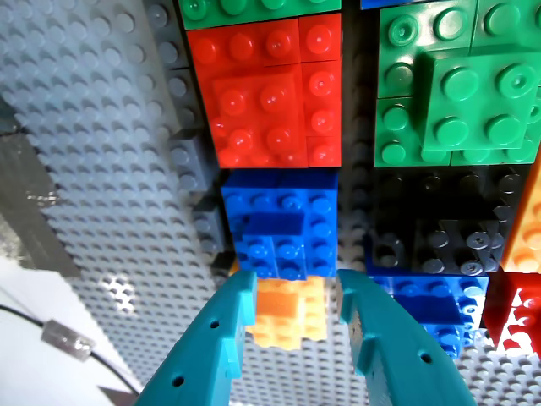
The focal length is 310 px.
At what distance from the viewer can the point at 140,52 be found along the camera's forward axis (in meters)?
0.09

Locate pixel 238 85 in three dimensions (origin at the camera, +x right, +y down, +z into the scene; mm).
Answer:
(-5, -29, 67)

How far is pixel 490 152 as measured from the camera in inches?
2.58

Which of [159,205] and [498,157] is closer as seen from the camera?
[498,157]

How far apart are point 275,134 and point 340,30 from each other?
2.3 centimetres

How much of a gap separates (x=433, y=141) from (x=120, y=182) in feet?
0.35

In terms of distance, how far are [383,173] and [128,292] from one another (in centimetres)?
14.2

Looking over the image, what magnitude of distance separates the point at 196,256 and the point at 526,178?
11.1 centimetres

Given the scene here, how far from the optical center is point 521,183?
6.9cm

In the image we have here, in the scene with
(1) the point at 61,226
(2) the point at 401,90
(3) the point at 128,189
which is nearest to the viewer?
(2) the point at 401,90

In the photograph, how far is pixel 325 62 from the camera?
63 mm

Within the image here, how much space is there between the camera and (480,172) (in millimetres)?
69

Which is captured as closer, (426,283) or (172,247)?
(426,283)

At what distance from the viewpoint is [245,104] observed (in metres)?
0.07

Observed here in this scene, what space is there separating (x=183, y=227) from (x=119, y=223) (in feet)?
0.10

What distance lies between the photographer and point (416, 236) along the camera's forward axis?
0.229ft

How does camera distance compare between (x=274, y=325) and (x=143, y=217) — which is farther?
(x=143, y=217)

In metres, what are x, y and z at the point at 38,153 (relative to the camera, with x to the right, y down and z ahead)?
(-0.084, -0.026, 0.121)

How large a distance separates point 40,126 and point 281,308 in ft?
0.35

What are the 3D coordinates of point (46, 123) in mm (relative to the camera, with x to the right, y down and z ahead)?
(-75, -35, 113)

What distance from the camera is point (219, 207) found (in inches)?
3.87

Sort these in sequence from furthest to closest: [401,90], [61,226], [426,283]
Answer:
[61,226] > [426,283] > [401,90]

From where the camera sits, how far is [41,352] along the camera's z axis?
268 mm
